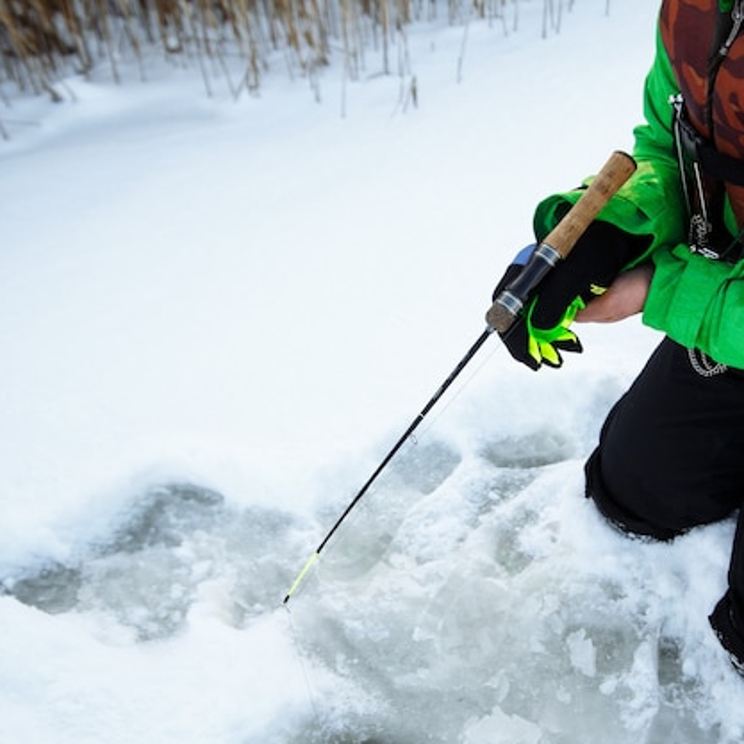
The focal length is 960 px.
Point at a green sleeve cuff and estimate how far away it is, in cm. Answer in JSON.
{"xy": [682, 293], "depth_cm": 104.5}
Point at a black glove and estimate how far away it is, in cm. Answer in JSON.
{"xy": [566, 293], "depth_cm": 104.0}
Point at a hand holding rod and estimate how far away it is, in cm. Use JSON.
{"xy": [505, 313], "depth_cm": 101.0}
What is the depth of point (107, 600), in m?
1.27
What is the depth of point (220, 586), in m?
1.28
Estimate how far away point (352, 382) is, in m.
1.53
